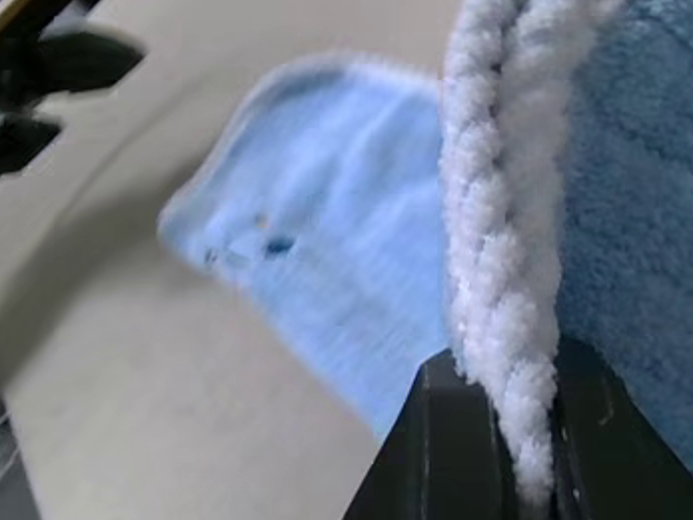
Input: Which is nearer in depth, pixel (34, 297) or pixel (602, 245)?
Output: pixel (602, 245)
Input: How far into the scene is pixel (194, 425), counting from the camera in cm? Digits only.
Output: 28.1
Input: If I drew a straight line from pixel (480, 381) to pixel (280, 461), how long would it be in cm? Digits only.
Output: 18.0
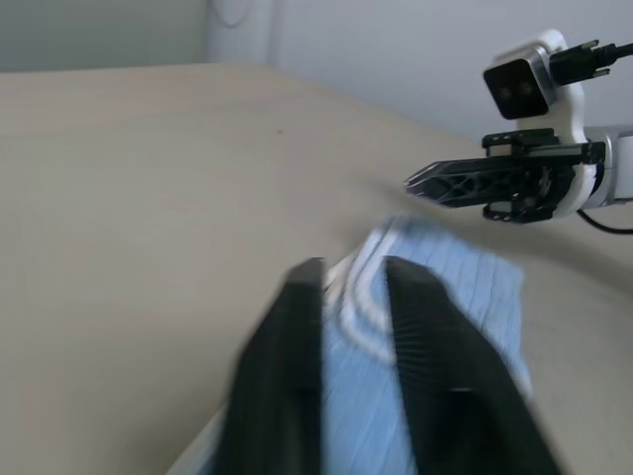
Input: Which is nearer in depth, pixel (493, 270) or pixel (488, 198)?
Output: pixel (488, 198)
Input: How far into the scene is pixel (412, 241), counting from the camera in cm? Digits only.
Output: 31.9
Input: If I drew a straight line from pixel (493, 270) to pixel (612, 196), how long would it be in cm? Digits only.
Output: 10.1
